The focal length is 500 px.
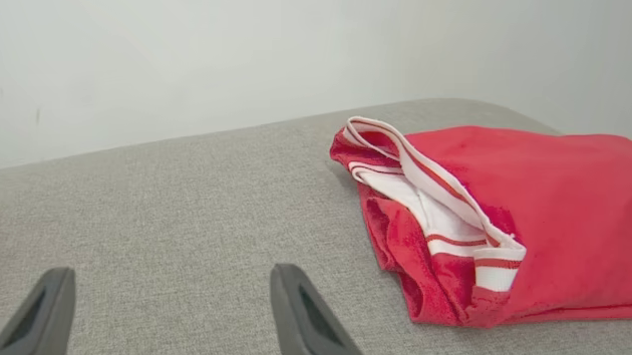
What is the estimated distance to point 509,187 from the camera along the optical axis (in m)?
0.287

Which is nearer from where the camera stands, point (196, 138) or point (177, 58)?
point (196, 138)

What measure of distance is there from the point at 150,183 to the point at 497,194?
0.225m

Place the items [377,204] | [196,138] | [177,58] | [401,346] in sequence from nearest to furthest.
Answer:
[401,346], [377,204], [196,138], [177,58]

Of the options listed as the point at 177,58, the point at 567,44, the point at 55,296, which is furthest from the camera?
the point at 567,44

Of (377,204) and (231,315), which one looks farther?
(377,204)

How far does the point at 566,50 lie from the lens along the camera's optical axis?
0.755 metres

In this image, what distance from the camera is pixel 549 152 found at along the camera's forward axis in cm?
33.6

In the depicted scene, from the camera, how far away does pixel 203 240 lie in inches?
11.20

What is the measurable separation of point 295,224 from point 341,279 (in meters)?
0.055

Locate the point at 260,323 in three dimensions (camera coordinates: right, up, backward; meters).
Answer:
(-0.025, -0.068, -0.228)

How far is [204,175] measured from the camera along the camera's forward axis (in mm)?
366

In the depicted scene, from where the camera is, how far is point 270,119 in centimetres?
66.2

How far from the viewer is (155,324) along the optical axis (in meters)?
0.222

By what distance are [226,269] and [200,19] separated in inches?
16.21

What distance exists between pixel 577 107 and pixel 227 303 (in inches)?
27.53

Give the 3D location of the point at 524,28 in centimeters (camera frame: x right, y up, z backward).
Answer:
(24.7, 17.8, -72.4)

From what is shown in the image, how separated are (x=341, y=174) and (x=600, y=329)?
0.178 meters

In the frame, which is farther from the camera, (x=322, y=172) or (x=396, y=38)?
(x=396, y=38)

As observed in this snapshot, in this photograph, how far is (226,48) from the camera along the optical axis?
2.009ft

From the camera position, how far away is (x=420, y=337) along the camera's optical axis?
9.09 inches

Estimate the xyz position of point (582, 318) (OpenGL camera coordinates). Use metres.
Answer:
(0.118, -0.065, -0.246)

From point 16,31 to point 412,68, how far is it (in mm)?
482
